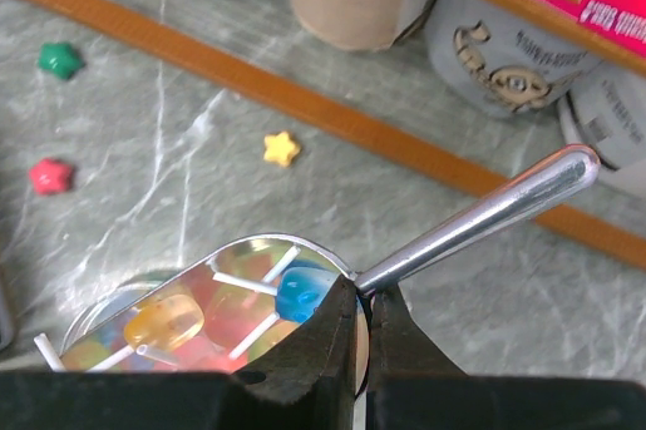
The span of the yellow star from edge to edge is 0.022 m.
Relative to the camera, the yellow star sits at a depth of 0.323 m.
